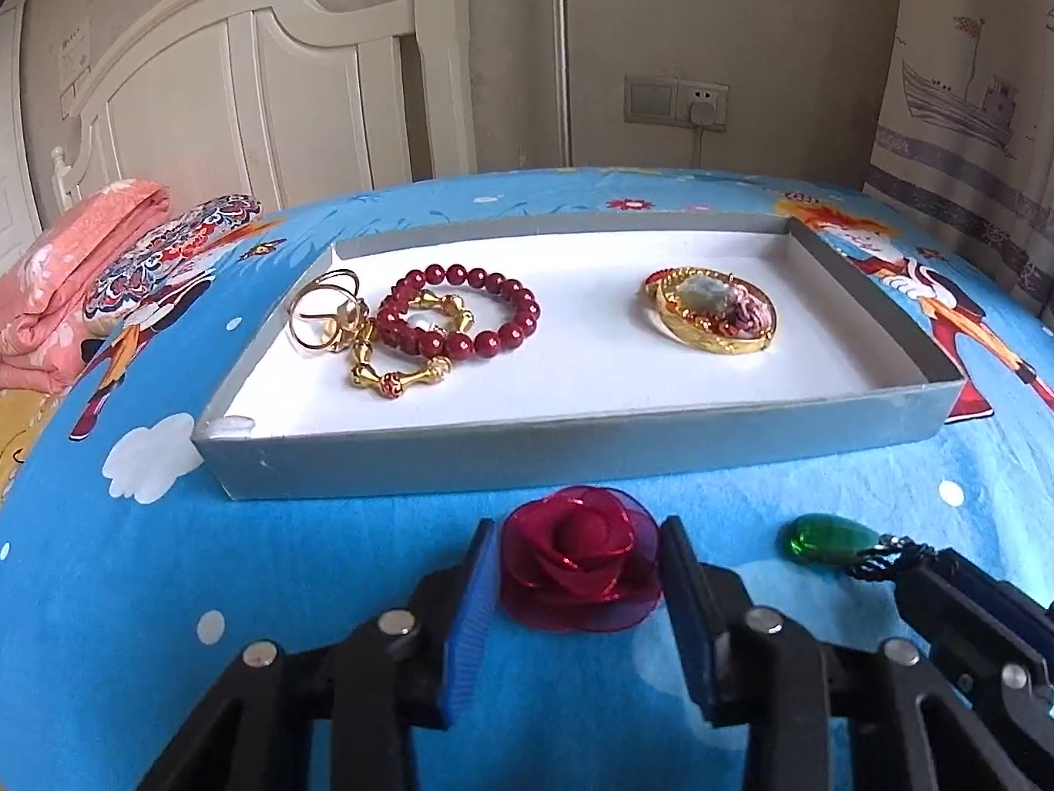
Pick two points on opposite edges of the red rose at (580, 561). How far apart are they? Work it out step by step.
Actual size ~ 3.8 cm
Edge pixels: (580, 486), (580, 630)
Size in the image = 630 - 486 = 144 px
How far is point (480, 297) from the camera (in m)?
0.24
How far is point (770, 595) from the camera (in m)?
0.12
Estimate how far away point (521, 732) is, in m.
0.10
